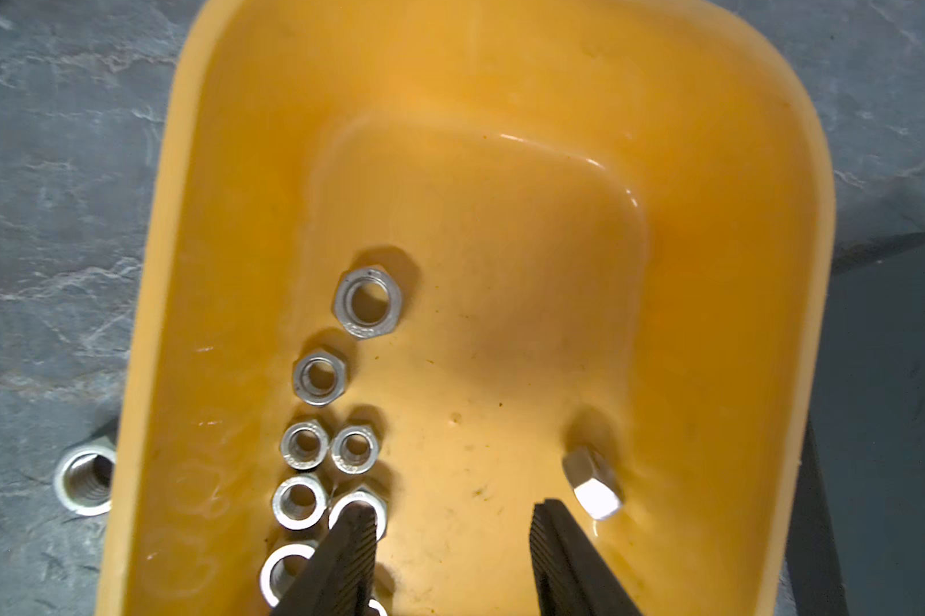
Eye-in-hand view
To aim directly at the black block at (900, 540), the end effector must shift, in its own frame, down.
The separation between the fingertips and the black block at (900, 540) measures 20 cm.
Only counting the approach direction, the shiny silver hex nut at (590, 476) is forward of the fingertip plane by 4 cm.
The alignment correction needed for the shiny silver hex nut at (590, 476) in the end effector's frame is 5 cm to the right and 3 cm down.
